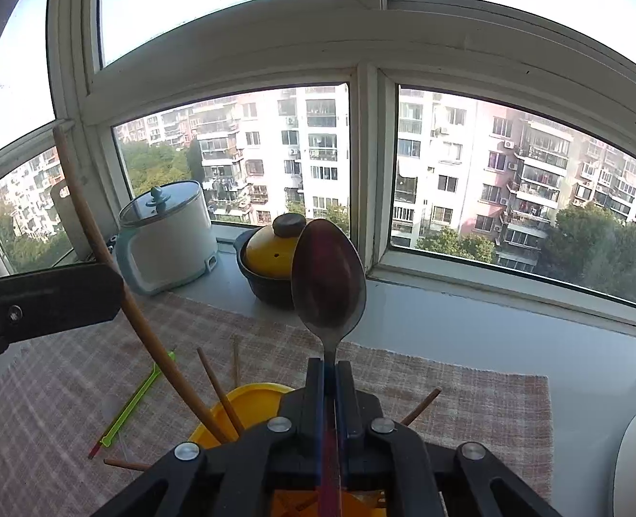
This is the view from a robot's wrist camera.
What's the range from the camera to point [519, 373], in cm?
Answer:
It's roughly 31.4cm from the lens.
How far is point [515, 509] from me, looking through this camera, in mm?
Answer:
Depth: 37mm.
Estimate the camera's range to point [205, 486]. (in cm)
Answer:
Roughly 5.5cm.
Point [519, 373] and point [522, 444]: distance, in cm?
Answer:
About 11.0cm.
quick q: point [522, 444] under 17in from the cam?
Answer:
Yes.
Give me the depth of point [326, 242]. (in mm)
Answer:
It's about 122mm away.
